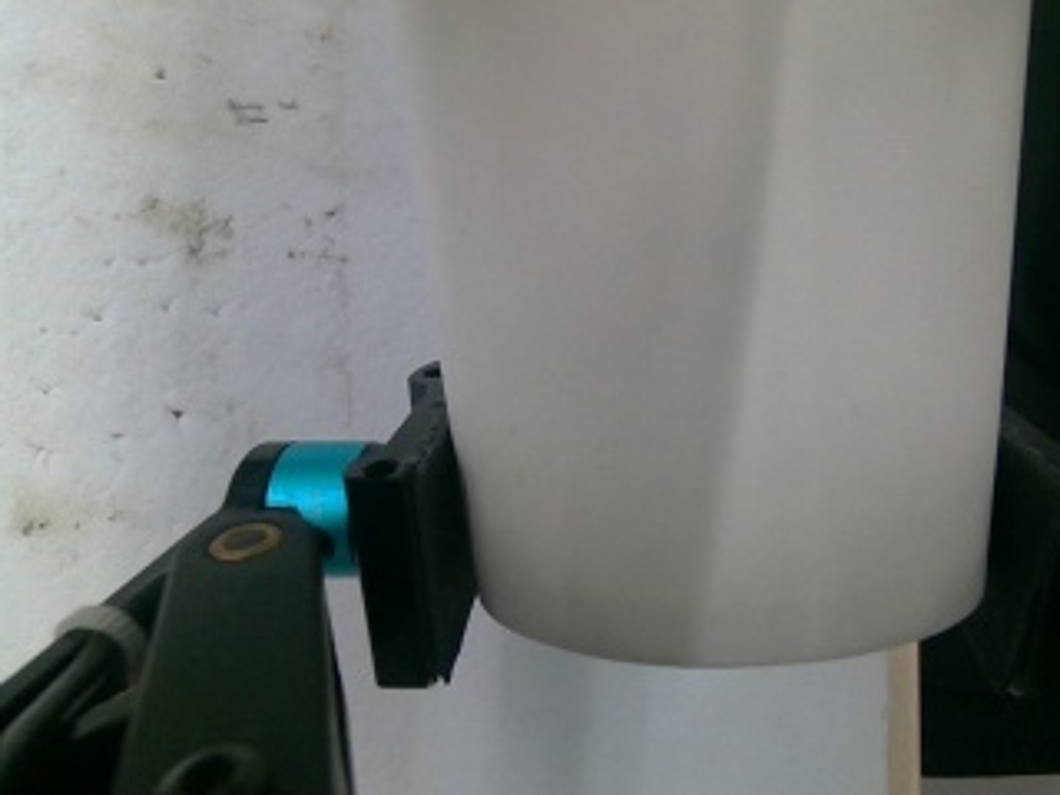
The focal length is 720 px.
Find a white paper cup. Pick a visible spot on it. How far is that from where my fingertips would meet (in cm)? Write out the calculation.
Where the fingertips would meet: at (694, 445), depth: about 11.4 cm
White paper cup: at (727, 332), depth: about 6.6 cm
Ahead = object depth - fingertip depth = 6.6 - 11.4 = -4.8 cm
Right of the fingertips: about -0.1 cm
Down from the fingertips: about -1.3 cm
Distance = sqrt(ahead^2 + right^2 + down^2) = sqrt((-4.8)^2 + (-0.1)^2 + (-1.3)^2) = 5.0 cm
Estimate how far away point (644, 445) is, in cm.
6.9
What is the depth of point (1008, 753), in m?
0.40
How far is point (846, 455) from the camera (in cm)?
7.0
